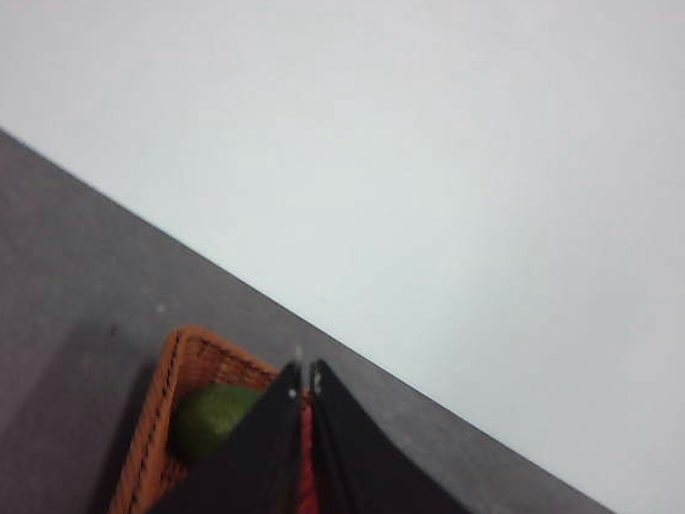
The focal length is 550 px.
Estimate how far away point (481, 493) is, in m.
0.684
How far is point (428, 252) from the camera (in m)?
0.793
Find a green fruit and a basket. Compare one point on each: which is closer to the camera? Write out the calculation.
Green fruit: pixel (211, 419), depth ≈ 36.0 cm
Basket: pixel (157, 429), depth ≈ 30.4 cm
Comparison: 30.4 < 36.0
Answer: basket
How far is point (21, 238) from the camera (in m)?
0.512
